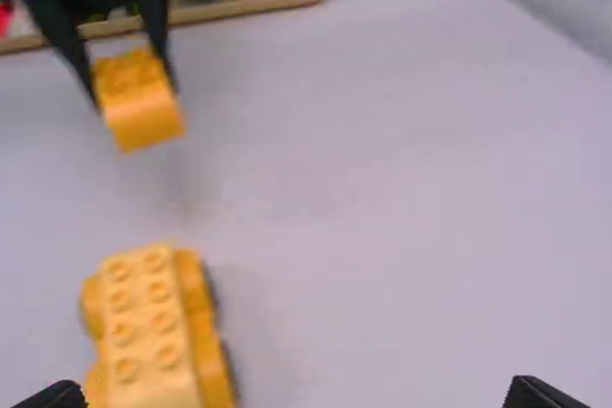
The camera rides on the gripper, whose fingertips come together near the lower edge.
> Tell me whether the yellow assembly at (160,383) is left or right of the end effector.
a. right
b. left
b
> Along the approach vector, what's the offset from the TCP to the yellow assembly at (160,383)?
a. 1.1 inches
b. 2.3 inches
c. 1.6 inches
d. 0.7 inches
b
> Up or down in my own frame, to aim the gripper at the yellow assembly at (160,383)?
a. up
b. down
b
